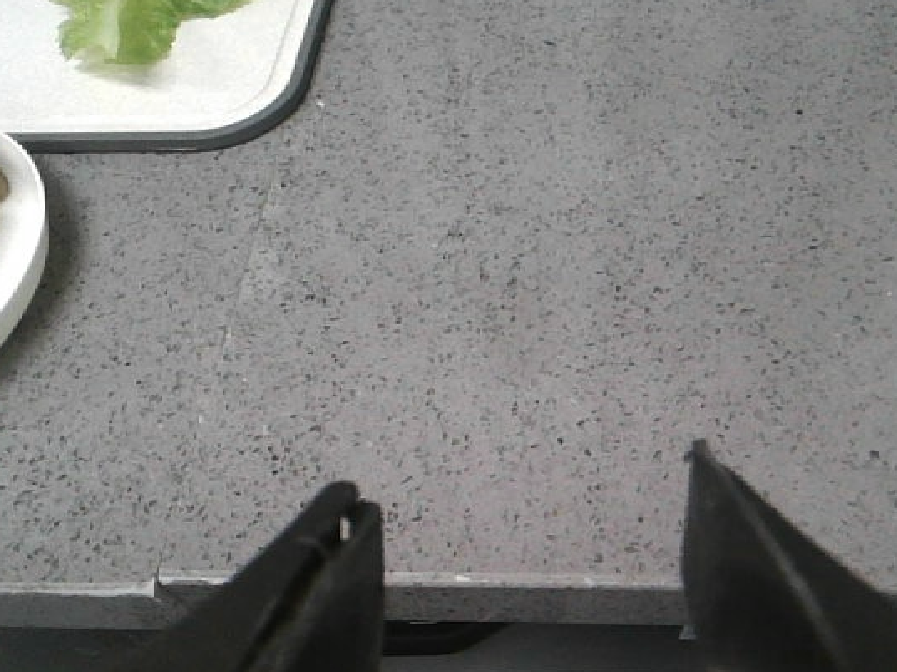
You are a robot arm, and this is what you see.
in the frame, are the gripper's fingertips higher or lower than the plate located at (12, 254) The gripper's fingertips are lower in the frame.
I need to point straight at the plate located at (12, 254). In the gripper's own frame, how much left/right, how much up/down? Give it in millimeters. It's 202 mm left and 24 mm down.
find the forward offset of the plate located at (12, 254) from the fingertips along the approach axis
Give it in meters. 0.22 m ahead.
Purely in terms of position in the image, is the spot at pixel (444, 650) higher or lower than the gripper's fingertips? In the image, the spot at pixel (444, 650) appears lower than the gripper's fingertips.
